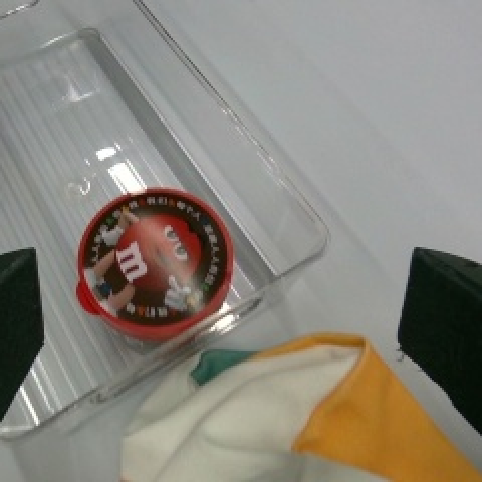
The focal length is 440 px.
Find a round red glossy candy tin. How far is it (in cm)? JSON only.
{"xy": [157, 256], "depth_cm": 17.6}
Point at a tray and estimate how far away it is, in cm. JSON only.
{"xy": [45, 109], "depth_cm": 30.6}
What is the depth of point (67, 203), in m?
0.275
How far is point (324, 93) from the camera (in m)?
0.315
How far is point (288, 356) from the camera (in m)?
0.193
